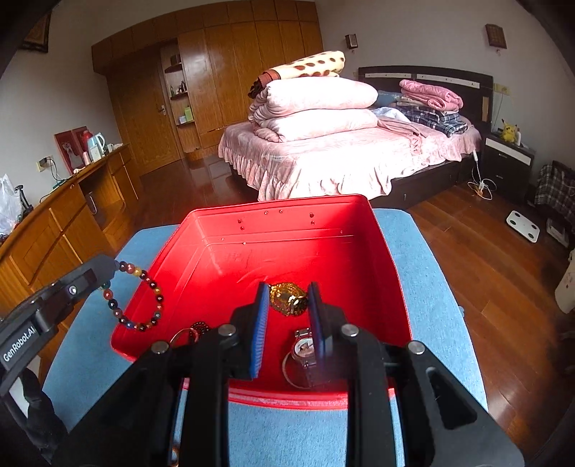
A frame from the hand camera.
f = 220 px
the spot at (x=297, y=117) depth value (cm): 96
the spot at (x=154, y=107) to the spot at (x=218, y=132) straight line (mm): 1306
